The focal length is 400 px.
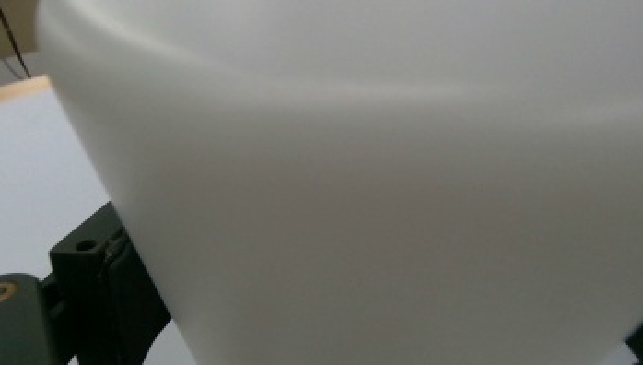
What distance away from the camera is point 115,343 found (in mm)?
73

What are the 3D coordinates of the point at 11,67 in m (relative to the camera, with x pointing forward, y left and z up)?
(1.322, 1.022, 0.381)

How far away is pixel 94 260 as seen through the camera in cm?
6.7

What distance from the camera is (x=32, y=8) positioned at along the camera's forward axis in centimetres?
126.0

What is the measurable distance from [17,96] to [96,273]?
41.4 cm

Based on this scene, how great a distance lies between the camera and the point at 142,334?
0.079m

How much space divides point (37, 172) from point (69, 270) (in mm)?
251

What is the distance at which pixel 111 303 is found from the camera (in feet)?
0.231

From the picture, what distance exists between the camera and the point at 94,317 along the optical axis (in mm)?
71

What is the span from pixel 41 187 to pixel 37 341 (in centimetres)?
24.9

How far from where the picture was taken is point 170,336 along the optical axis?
17.9cm

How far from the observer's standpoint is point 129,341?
0.075 meters

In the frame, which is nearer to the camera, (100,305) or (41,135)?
(100,305)

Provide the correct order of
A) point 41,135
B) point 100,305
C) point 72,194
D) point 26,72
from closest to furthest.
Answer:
point 100,305 < point 72,194 < point 41,135 < point 26,72

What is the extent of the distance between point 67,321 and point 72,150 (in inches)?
10.41

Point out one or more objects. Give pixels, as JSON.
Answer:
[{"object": "cup", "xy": [397, 196]}]

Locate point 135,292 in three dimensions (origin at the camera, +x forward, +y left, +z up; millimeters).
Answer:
(75, 34, -20)
